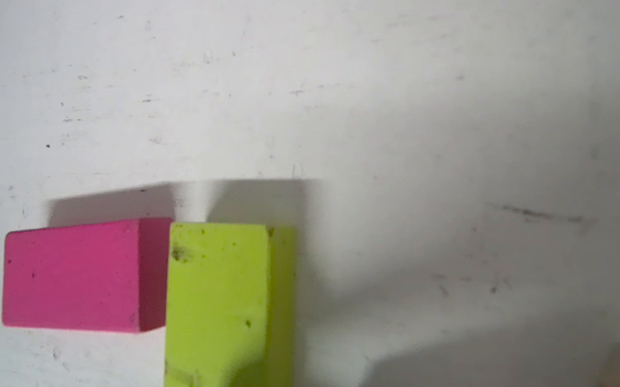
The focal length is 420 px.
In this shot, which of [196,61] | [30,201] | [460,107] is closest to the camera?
[460,107]

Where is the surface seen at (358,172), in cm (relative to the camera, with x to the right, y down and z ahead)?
(1.1, -0.5, 10.5)

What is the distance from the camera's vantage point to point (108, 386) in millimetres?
130

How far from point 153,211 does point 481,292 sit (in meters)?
0.092

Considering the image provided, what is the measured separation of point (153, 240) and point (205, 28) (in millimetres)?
60

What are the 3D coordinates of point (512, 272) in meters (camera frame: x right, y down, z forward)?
(0.041, 0.015, 0.092)

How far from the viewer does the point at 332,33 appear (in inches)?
4.27

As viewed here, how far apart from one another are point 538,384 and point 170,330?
0.083 metres

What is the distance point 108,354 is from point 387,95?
11.1 cm

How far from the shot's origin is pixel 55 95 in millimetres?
148

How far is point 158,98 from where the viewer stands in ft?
0.424

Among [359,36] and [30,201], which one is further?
[30,201]

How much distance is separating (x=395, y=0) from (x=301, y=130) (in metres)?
0.037

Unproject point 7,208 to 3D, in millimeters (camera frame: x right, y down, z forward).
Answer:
(-116, 5, 155)

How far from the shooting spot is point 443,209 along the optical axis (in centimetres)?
9.7

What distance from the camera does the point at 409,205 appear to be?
100 millimetres

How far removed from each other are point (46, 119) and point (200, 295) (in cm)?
9.6

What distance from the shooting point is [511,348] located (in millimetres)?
91

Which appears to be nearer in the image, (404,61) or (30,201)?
(404,61)

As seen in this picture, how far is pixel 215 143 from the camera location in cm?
12.0

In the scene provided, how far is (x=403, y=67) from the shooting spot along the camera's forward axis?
102 millimetres

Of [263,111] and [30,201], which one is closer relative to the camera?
[263,111]

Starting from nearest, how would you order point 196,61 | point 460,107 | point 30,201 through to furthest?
point 460,107 → point 196,61 → point 30,201
